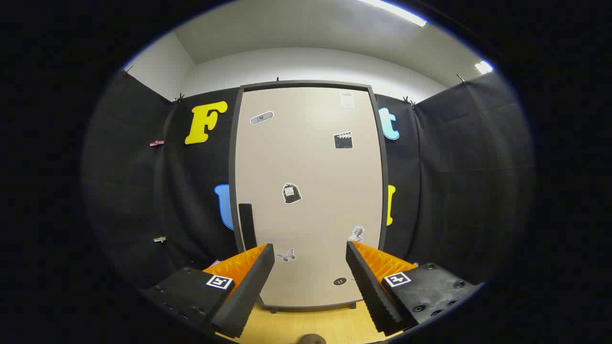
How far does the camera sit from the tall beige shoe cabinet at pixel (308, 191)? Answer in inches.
14.2 in
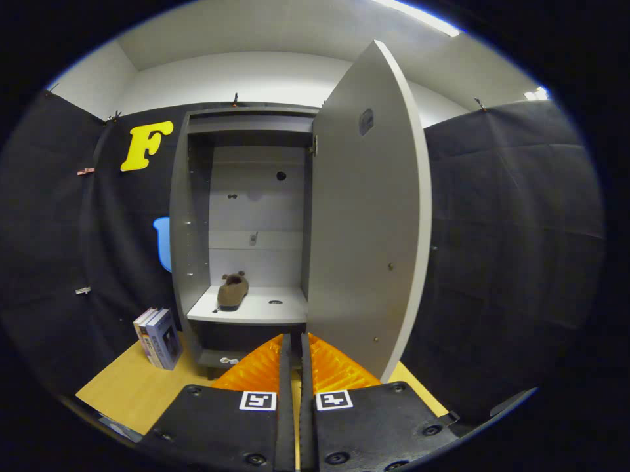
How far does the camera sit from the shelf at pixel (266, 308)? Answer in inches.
23.5 in
